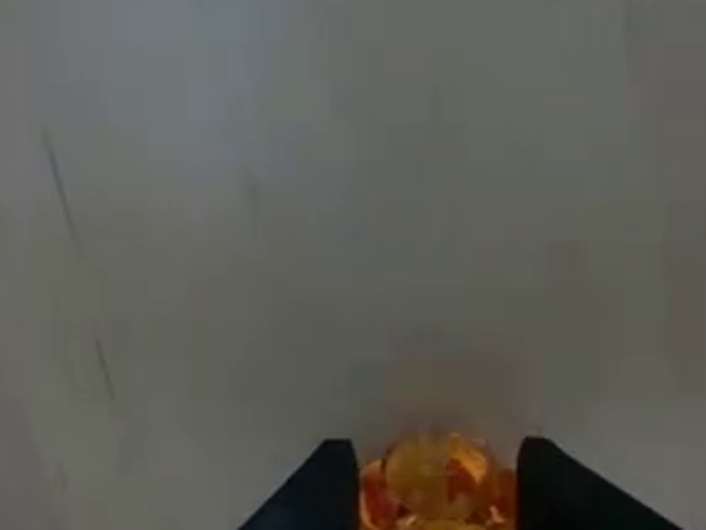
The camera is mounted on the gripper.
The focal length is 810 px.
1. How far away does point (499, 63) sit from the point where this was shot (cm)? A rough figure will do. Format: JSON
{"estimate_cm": 11}
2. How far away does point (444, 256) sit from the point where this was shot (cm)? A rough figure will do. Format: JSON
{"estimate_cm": 11}
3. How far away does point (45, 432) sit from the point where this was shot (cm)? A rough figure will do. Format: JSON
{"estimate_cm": 12}
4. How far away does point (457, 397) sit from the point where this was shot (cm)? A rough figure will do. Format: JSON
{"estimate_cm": 12}
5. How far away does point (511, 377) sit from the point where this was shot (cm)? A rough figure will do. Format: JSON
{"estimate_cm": 12}
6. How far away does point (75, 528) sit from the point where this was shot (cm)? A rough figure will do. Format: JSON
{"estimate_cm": 12}
